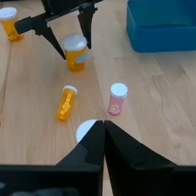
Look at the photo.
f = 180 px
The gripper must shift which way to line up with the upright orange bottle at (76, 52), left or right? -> That's left.
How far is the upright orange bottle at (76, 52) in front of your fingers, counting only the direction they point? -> Roughly 25.2 cm ahead of the tips.
